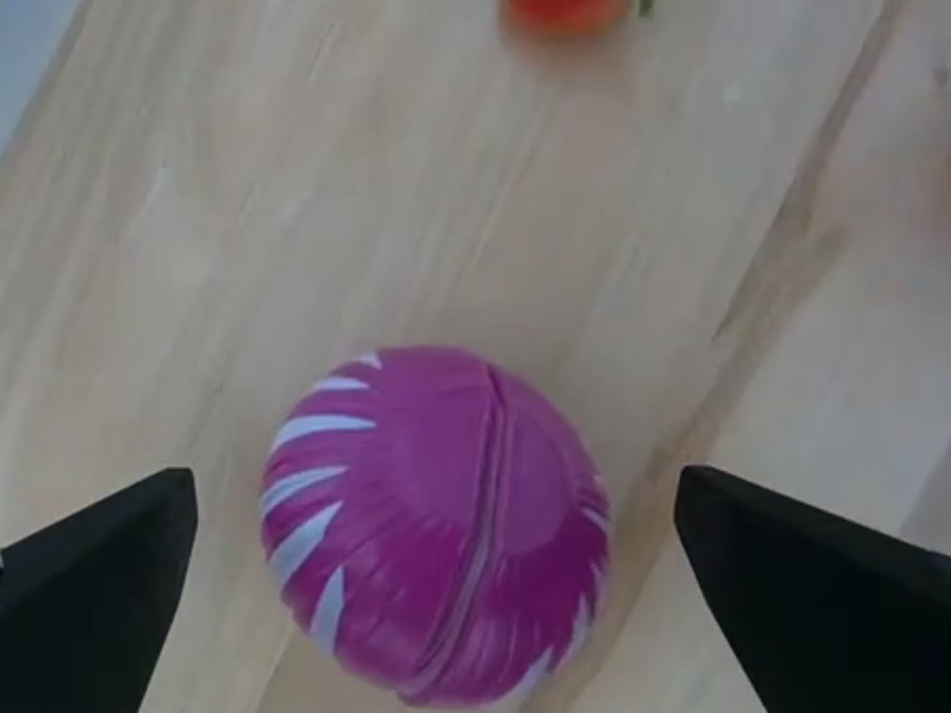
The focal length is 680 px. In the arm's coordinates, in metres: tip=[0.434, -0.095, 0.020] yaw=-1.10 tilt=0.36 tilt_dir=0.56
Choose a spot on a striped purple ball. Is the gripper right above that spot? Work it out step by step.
Striped purple ball: pixel (436, 528)
Where the gripper would land: (442, 503)
Error right in the image ≈ -0.001 m
Error up in the image ≈ 0.000 m
Image right, in the arm's axes = (cos(yaw), sin(yaw)) = (cos(-1.10), sin(-1.10)) = (0.454, -0.891)
Image up, in the arm's axes = (-sin(yaw), cos(yaw)) = (0.891, 0.454)
Move = error right × image right + error up × image up = -0.001 × (0.454, -0.891) + 0.000 × (0.891, 0.454) = (0.000, 0.001) m
Goal = tip + move = (0.434, -0.095) + (0.000, 0.001) = (0.434, -0.094) m
Distance to move = √(0.000² + 0.001²) = 0.001 m
Lined up (within 0.02 m)? 0.001 < 0.02, so yes
